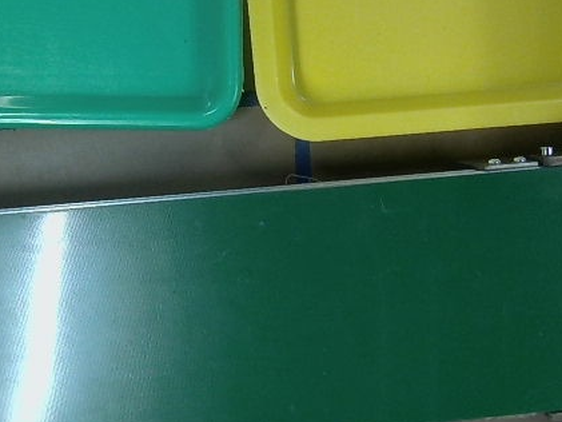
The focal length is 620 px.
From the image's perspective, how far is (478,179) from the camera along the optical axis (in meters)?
0.350

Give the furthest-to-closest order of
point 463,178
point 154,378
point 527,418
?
point 527,418, point 154,378, point 463,178

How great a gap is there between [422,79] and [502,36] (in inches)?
2.30

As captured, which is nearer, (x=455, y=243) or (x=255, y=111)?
(x=455, y=243)

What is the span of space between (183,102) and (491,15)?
207 millimetres

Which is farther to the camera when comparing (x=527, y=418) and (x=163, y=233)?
(x=527, y=418)

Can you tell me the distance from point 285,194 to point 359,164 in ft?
0.276

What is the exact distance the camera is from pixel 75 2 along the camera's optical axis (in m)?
0.402

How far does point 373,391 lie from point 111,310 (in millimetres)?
163

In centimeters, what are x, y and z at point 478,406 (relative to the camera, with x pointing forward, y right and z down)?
(37.0, 12.0, 11.9)

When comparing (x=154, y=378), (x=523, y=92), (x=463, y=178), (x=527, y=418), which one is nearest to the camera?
(x=463, y=178)

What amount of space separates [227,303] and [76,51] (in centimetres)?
19.0

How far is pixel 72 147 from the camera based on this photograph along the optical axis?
0.420 m

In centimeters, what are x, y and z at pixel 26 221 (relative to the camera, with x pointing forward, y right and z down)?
(36.0, -14.4, 0.6)

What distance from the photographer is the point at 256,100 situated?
0.411m

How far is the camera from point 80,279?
1.197ft

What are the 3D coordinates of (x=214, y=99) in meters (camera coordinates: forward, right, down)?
(0.395, -0.042, -0.070)

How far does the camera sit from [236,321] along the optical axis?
1.203 ft

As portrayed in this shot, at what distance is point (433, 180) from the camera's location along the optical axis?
35.1 cm

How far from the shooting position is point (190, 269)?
0.362 m

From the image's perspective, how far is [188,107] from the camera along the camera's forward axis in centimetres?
39.7

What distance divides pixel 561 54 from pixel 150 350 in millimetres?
322

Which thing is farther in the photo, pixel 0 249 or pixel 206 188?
pixel 206 188
